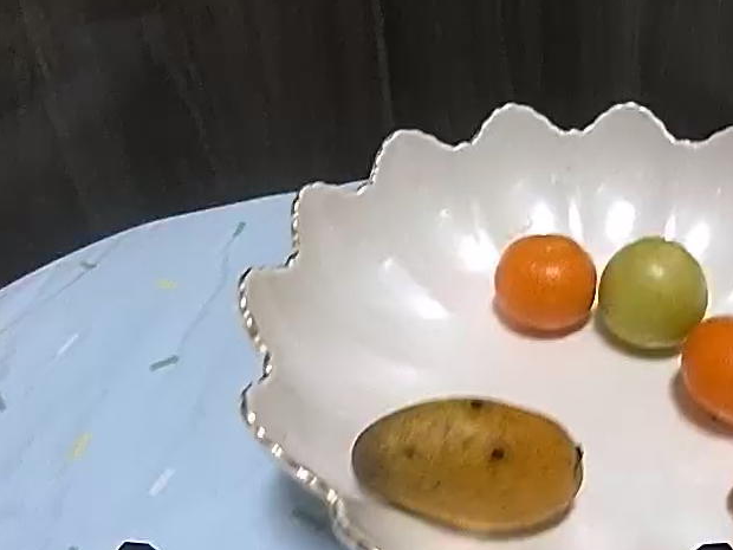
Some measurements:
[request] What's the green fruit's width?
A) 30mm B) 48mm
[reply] B
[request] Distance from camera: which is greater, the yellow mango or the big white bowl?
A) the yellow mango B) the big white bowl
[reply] B
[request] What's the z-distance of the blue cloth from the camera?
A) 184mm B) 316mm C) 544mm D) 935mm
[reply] B
